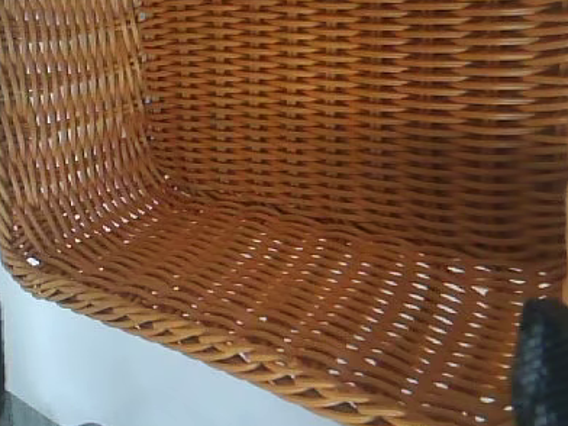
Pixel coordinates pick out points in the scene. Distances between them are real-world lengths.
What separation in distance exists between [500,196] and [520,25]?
64mm

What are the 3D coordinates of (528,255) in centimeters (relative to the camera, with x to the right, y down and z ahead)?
(9.0, 1.5, 28.2)

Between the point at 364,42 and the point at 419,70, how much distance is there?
26 millimetres

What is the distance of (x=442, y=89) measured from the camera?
11.31 inches

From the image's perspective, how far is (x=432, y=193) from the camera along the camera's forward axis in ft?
0.984

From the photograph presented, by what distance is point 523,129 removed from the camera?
0.892 feet

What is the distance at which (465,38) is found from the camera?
0.279 meters

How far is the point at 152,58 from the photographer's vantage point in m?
0.372

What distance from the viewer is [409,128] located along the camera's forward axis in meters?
0.299

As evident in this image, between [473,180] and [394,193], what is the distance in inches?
1.35

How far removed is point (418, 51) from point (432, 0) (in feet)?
0.066

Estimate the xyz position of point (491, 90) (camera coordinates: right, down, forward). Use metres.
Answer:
(0.077, -0.046, 0.277)

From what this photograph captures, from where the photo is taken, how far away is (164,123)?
14.84 inches

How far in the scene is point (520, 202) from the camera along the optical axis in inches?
11.01

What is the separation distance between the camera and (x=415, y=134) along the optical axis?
0.978 feet

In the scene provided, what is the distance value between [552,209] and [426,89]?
65mm

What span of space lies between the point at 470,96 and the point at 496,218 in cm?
4.7

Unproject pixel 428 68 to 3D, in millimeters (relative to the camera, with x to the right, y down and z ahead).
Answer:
(57, -57, 291)
